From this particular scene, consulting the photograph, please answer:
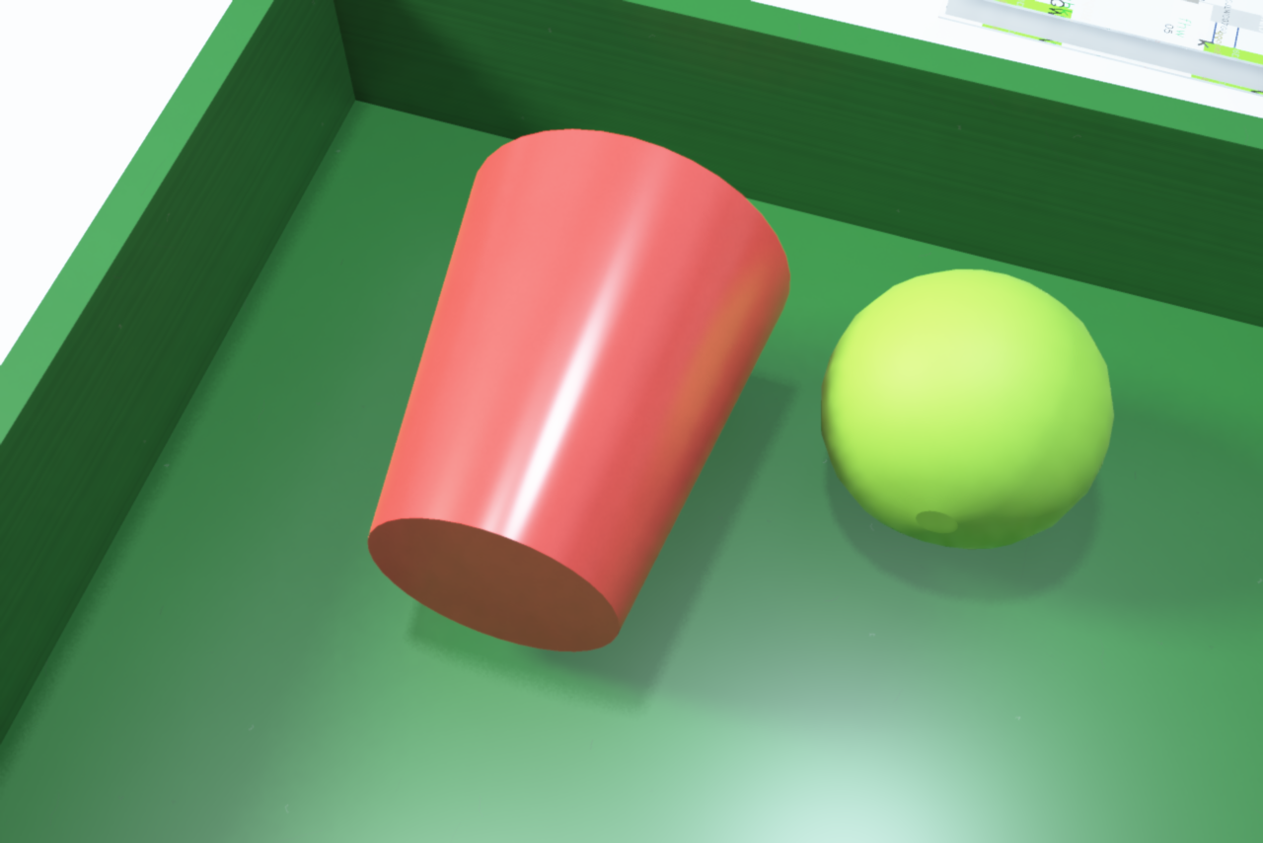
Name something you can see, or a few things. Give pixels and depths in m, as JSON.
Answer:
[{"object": "cup", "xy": [573, 384], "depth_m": 0.347}]

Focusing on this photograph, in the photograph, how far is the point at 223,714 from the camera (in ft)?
1.286

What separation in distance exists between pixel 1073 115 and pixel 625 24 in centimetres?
12.8

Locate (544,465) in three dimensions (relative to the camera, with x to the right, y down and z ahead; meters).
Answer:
(-0.020, 0.010, 0.340)

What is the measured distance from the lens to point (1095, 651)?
1.319 feet

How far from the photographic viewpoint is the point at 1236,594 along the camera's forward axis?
1.347ft

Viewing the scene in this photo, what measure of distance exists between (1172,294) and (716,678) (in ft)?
0.612

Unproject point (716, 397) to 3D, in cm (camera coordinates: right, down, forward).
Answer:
(2.1, -0.6, 37.4)

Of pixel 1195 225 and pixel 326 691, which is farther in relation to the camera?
pixel 1195 225

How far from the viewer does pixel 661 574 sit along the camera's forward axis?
413mm

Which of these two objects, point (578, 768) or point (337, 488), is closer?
point (578, 768)

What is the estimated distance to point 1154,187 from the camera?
421 millimetres

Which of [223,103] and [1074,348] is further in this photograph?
[223,103]

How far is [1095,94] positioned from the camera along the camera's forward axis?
407 mm

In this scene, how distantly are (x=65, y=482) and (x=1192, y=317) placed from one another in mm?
327

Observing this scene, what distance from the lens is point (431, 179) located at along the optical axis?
484 mm

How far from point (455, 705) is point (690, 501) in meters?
0.087

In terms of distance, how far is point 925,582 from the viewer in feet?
1.351
